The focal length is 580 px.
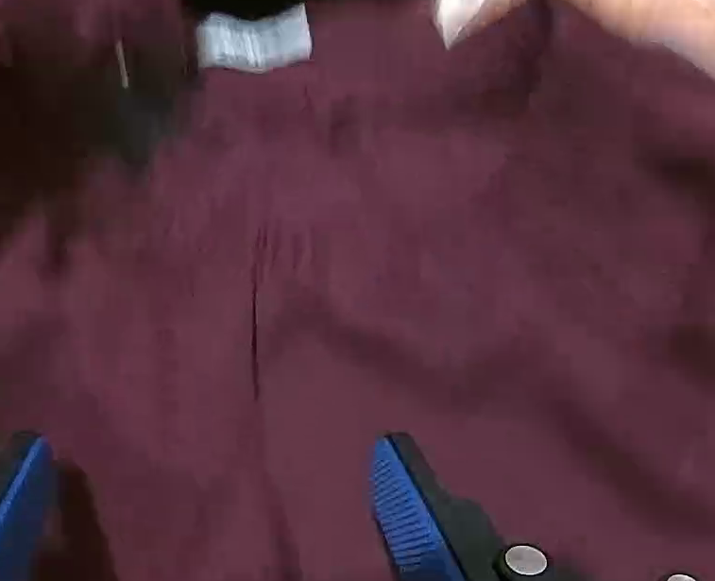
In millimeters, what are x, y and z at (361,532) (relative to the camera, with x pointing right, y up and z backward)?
(3, -63, -144)

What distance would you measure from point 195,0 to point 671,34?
0.270 meters

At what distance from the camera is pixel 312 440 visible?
0.532 ft

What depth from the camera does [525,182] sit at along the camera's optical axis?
226mm

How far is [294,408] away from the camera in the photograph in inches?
6.64

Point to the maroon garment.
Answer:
(411,289)

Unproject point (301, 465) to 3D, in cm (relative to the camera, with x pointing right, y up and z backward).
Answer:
(-1.4, -4.8, -15.6)

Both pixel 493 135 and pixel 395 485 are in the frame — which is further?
pixel 493 135

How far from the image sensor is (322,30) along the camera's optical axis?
28.0 cm

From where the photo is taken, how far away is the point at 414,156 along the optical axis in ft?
0.773

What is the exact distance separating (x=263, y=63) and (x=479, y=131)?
0.112 m

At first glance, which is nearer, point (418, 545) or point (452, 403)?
point (418, 545)

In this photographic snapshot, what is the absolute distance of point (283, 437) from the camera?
16.2 centimetres

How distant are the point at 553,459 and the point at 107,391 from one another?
0.137 meters

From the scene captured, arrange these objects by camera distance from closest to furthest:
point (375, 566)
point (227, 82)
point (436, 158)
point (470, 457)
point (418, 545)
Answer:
point (418, 545)
point (375, 566)
point (470, 457)
point (436, 158)
point (227, 82)

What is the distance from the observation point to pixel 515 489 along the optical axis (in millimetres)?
154

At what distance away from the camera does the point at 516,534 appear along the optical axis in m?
0.145
